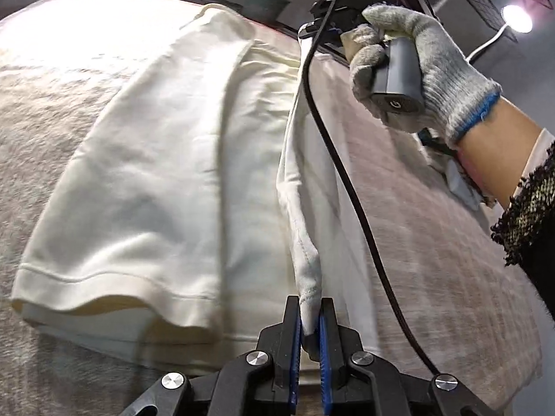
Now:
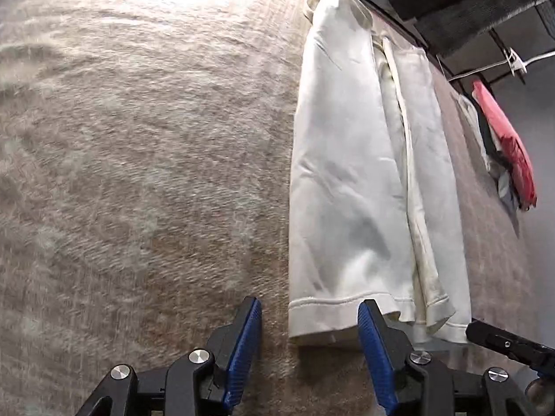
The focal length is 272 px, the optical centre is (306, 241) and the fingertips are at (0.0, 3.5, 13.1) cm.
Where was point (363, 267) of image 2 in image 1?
[121, 247]
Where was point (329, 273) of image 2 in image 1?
[67, 248]
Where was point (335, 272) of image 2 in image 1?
[79, 249]
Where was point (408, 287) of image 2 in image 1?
[207, 281]
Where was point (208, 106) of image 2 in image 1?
[35, 123]
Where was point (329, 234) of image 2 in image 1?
[79, 209]
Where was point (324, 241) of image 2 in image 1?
[68, 215]
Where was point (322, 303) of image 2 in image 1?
[36, 272]
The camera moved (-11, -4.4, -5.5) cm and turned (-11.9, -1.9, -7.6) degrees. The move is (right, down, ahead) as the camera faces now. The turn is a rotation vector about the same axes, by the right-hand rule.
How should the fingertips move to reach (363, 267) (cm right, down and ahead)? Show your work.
Same point in image 1: (121, 247)
Lens distortion: too large to triangulate
Depth: about 15.5 cm
Right of the camera = (x - centre x) * depth / focal length = (363 - 306) * 15.5 / 272 = 3.2 cm
Down from the camera = (y - centre y) * depth / focal length = (267 - 241) * 15.5 / 272 = 1.5 cm
Offset = (right, down, depth) - fingertips = (3.2, 1.5, 15.5) - (0.0, 3.5, 13.1) = (3.2, -2.0, 2.4) cm
Between the fingers? no
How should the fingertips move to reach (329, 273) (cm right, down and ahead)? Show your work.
Same point in image 1: (67, 248)
Lens distortion: too large to triangulate
Depth: about 14.1 cm
Right of the camera = (x - centre x) * depth / focal length = (329 - 306) * 14.1 / 272 = 1.2 cm
Down from the camera = (y - centre y) * depth / focal length = (273 - 241) * 14.1 / 272 = 1.7 cm
Offset = (right, down, depth) - fingertips = (1.2, 1.7, 14.1) - (0.0, 3.5, 13.1) = (1.2, -1.8, 1.0) cm
Between the fingers? maybe
